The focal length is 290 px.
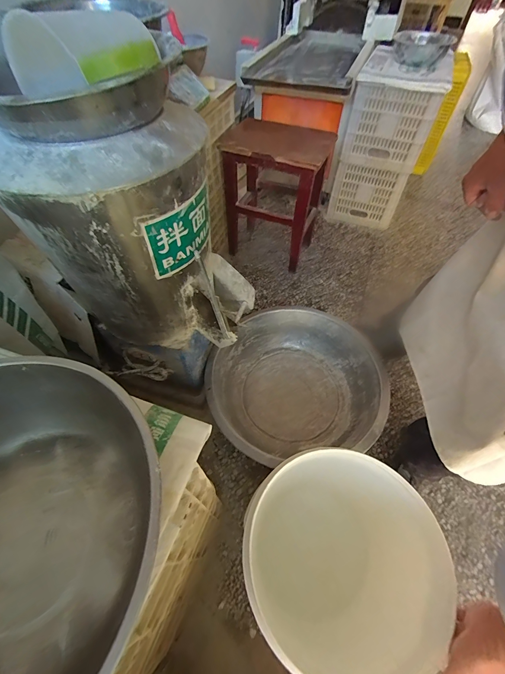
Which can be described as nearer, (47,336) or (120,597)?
(120,597)

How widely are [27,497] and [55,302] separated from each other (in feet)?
1.95

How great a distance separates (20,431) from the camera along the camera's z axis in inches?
12.32

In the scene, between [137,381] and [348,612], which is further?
[137,381]

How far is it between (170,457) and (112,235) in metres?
0.33

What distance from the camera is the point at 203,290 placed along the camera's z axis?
2.184 feet

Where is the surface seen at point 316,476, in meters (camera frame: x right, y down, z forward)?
(0.179, 0.389, 0.822)

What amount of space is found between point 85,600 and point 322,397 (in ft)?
2.75

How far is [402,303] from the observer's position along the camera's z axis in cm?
120.6

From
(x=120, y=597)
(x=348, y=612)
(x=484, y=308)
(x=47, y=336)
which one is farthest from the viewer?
(x=47, y=336)

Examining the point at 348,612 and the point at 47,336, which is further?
the point at 47,336

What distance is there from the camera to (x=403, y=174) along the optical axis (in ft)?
4.35

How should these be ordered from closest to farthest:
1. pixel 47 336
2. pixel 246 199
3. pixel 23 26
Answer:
pixel 23 26
pixel 47 336
pixel 246 199

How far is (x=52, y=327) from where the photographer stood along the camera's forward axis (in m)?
0.73

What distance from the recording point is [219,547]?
75.1cm

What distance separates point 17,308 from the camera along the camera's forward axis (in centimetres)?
63.7

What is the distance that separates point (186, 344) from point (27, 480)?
0.44 m

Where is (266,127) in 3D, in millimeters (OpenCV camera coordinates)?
(56, -809, 1136)

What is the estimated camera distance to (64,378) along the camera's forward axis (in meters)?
0.30

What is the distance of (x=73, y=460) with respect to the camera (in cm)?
31.7

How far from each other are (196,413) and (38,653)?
2.352 ft

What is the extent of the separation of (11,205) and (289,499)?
864 mm

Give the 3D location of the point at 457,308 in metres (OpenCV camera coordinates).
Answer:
(0.424, -0.058, 0.606)
